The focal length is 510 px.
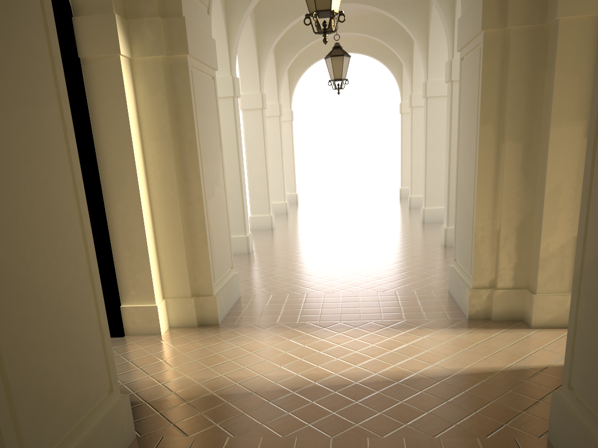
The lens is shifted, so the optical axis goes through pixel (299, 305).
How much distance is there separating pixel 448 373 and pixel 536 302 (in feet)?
6.30

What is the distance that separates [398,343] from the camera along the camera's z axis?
249 inches

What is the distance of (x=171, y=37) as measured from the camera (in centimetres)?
634

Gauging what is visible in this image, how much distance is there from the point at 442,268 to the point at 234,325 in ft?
15.2

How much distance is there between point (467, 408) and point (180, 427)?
2630 millimetres

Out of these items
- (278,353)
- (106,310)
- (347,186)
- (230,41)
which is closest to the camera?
(278,353)

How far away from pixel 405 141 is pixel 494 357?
18.3m

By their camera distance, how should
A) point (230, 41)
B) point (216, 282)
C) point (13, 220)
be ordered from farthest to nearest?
1. point (230, 41)
2. point (216, 282)
3. point (13, 220)

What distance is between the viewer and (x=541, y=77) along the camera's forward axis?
19.7ft

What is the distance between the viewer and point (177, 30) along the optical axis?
6310 mm

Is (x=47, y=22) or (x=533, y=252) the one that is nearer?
(x=47, y=22)

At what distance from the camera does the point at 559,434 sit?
3.92 m

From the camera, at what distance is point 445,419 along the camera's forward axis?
4.53 meters

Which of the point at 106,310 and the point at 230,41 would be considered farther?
the point at 230,41

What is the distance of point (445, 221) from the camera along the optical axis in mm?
11961

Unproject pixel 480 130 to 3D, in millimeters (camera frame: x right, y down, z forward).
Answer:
(2255, -2166, 6341)

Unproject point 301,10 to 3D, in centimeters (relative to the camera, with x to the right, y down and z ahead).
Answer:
(7, -821, 1422)

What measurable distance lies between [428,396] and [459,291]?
305cm

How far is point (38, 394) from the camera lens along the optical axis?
10.7 ft

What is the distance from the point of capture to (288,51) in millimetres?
18075

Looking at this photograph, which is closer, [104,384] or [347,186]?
[104,384]

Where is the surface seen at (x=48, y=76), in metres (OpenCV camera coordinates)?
(-1.69, -1.55, 3.46)

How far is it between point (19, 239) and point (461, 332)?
5.17m
